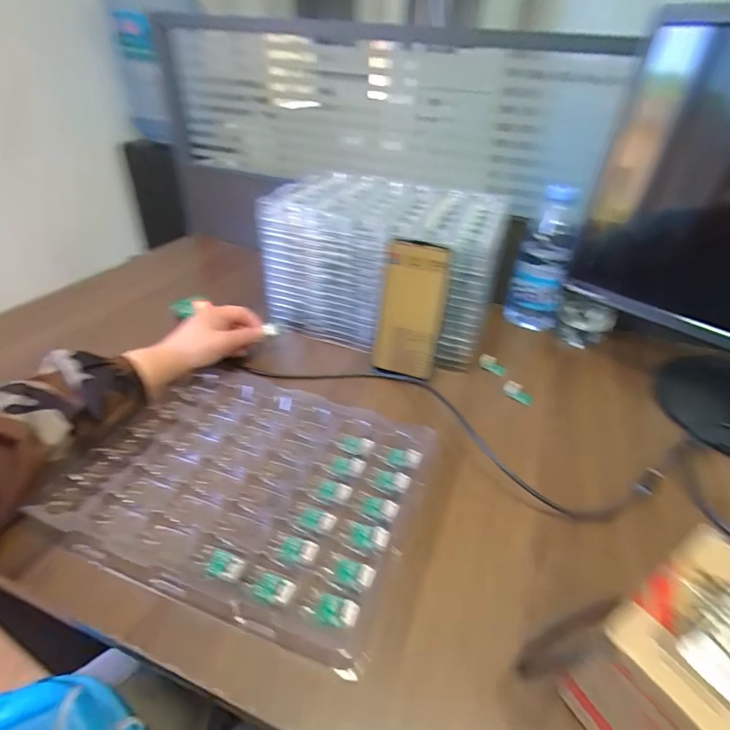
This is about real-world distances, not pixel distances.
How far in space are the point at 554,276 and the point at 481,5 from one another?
1.906 meters

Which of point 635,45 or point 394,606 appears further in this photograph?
point 635,45

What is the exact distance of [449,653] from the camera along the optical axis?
0.927 ft

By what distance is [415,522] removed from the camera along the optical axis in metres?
0.344

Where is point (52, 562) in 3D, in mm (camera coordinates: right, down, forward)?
(-223, 142, 314)

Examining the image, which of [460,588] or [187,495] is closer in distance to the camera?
[460,588]

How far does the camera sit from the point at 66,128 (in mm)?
1270

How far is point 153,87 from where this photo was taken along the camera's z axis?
109.1 cm

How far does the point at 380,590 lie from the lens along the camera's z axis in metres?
0.305

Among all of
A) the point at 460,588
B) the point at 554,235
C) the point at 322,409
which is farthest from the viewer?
the point at 554,235

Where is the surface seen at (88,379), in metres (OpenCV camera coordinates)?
(-0.243, 0.013, 0.384)

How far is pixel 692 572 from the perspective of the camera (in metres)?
0.218

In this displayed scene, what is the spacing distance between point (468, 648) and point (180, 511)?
0.785 feet

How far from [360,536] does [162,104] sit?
123.8 cm

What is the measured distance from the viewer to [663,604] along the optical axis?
0.205 metres

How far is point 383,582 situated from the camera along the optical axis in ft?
1.012

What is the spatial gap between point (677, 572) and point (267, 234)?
0.495m

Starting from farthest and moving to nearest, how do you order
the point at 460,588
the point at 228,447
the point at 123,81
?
1. the point at 123,81
2. the point at 228,447
3. the point at 460,588

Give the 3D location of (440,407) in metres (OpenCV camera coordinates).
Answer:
(0.083, 0.046, 0.449)

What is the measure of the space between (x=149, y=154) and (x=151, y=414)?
1.128 meters

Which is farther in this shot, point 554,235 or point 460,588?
point 554,235

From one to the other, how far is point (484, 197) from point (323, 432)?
15.48 inches

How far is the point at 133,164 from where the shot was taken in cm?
129.9
